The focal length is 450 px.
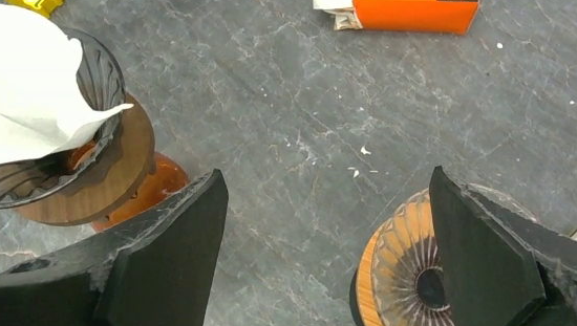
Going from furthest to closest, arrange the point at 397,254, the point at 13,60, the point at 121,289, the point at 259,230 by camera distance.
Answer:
the point at 259,230 > the point at 397,254 > the point at 13,60 > the point at 121,289

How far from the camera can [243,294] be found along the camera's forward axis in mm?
409

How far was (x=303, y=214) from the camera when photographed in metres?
0.430

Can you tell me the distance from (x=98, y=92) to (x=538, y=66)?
0.439 meters

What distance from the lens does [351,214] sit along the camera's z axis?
0.427m

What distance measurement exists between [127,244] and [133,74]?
0.433 metres

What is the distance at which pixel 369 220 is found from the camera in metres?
0.425

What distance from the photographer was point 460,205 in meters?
0.112

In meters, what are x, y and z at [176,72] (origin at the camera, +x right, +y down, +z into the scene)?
(-0.117, -0.096, 0.486)

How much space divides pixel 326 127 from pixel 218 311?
197 mm

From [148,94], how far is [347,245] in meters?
0.254

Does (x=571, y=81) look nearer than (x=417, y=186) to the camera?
No

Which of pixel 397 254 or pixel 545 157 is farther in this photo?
pixel 545 157

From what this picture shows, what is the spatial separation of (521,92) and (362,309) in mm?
326

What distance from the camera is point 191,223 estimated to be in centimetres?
11.5

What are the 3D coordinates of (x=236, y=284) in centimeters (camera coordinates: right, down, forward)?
(-4.4, 10.6, 41.3)

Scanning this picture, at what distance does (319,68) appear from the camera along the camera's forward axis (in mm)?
480

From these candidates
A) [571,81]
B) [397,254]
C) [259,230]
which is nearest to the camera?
[397,254]

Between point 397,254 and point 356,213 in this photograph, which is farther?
point 356,213

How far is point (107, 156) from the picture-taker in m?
0.299

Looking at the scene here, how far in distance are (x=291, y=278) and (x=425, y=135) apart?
0.191 m

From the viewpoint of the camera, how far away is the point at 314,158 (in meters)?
0.447

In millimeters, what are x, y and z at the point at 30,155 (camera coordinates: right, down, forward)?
(-113, -4, 211)
